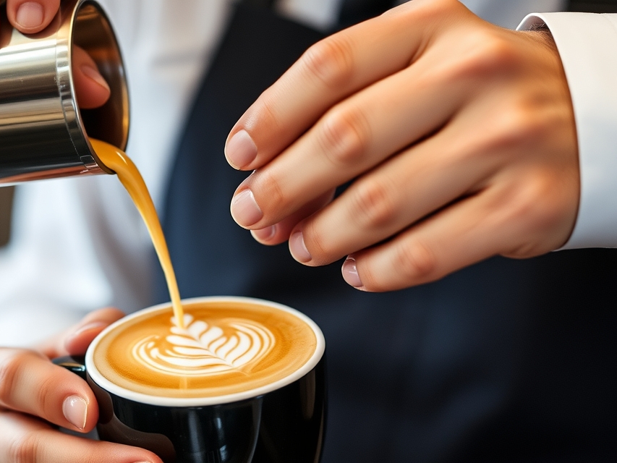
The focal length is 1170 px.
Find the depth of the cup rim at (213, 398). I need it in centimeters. 45.0 cm.
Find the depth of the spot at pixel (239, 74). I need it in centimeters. 66.2 cm.
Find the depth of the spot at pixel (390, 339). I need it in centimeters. 64.7 cm.
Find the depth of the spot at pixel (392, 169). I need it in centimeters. 41.0 cm.
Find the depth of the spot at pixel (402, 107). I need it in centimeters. 40.3 cm.
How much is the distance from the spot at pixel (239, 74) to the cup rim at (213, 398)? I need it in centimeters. 26.3 cm.
